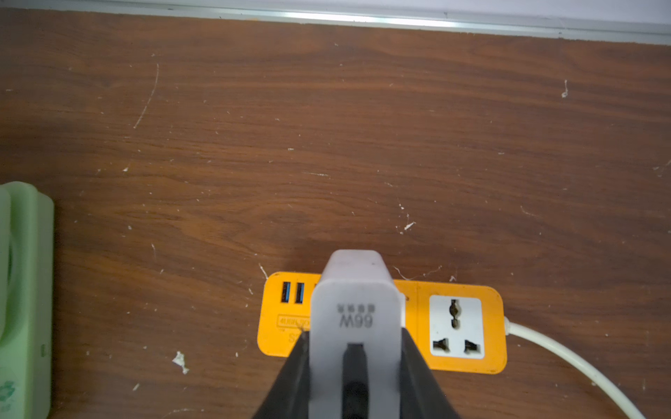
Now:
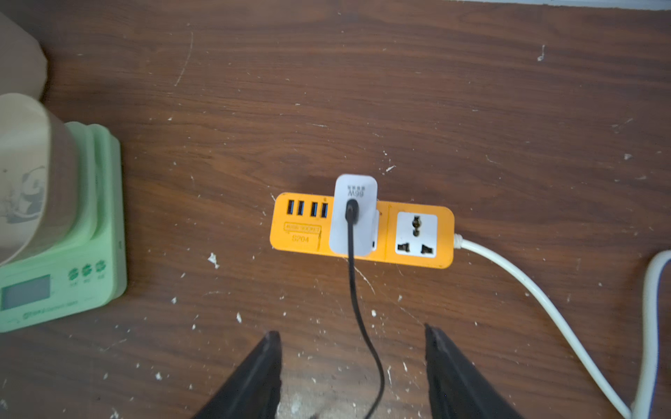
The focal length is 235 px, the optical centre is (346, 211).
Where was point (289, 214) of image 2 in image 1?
[284, 302]
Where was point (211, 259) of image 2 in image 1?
[177, 360]
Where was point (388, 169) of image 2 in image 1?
[407, 226]
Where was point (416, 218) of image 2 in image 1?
[454, 302]
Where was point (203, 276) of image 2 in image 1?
[165, 386]
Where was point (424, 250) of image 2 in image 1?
[468, 348]
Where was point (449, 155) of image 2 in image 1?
[478, 208]
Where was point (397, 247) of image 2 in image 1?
[433, 345]
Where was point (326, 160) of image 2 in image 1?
[330, 218]
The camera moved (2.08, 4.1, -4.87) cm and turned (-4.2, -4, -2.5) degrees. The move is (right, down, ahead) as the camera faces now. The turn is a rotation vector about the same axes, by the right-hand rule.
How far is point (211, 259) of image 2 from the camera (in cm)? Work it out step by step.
Match in image 1: (177, 360)
Lens distortion: small, but non-square pixels can throw off triangulation
Estimated depth ≈ 24.6 cm
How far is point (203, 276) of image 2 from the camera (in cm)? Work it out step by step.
Match in image 1: (165, 386)
Lens distortion: small, but non-square pixels can throw off triangulation
Estimated depth ≈ 24.3 cm
